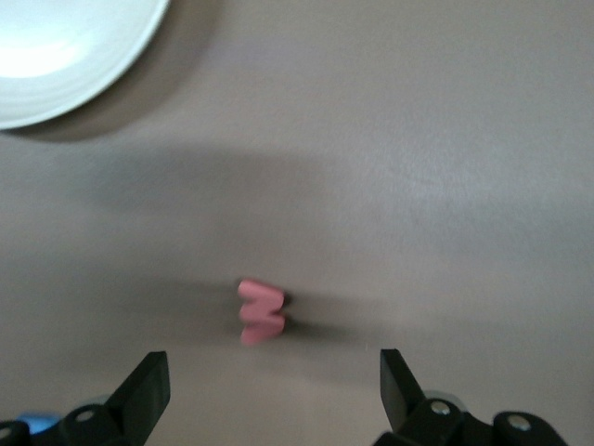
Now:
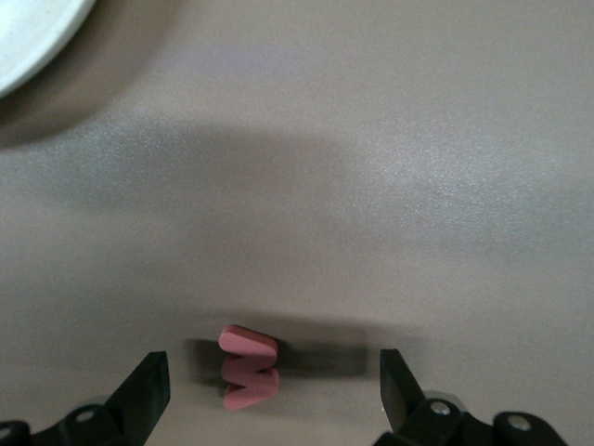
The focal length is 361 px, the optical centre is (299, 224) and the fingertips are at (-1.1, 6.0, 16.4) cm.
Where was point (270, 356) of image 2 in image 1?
[278, 302]
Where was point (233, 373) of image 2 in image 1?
[248, 315]
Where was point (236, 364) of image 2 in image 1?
[250, 309]
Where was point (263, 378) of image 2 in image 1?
[272, 318]
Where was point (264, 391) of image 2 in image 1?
[274, 328]
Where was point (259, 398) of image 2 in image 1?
[269, 333]
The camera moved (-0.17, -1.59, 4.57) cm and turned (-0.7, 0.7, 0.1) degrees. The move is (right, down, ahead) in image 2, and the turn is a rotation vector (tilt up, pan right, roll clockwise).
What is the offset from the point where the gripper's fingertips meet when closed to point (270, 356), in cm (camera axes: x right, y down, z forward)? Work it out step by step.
Match in image 1: (278, 302)
Lens distortion: small
Without the rotation = (278, 302) rotated by (0.7, -0.7, -0.1) degrees = (274, 297)
Disparity in y = 297 - 356 = -59 px
Pixels from centre = 297 - 224 = 73 px
Depth = (focal length * move down - pixels from centre * move ahead) / disparity = (361 * (-1.59) - 73 * 4.57) / (-59) = (-573.99 - 333.61) / (-59) = -907.6 / (-59) = 15.4 cm
Right of the camera = (x - centre x) * depth / focal length = (270 - 299) * 15.4 / 361 = -1.2 cm
Down from the camera = (y - centre y) * depth / focal length = (356 - 224) * 15.4 / 361 = 5.6 cm
Offset = (right, down, depth) - fingertips = (-1.2, 5.6, 15.4) - (-1.1, 6.0, 16.4) = (-0.1, -0.4, -1.0) cm
Between the fingers? yes
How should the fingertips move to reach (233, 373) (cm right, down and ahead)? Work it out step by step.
Match in image 1: (248, 315)
Lens distortion: small
Without the rotation = (248, 315) rotated by (0.7, -0.7, -0.1) degrees = (244, 311)
Disparity in y = 311 - 373 = -62 px
Pixels from centre = 311 - 224 = 87 px
Depth = (focal length * move down - pixels from centre * move ahead) / disparity = (361 * (-1.59) - 87 * 4.57) / (-62) = (-573.99 - 397.59) / (-62) = -971.58 / (-62) = 15.7 cm
Right of the camera = (x - centre x) * depth / focal length = (233 - 299) * 15.7 / 361 = -2.9 cm
Down from the camera = (y - centre y) * depth / focal length = (373 - 224) * 15.7 / 361 = 6.5 cm
Offset = (right, down, depth) - fingertips = (-2.9, 6.5, 15.7) - (-1.1, 6.0, 16.4) = (-1.8, 0.5, -0.7) cm
Between the fingers? yes
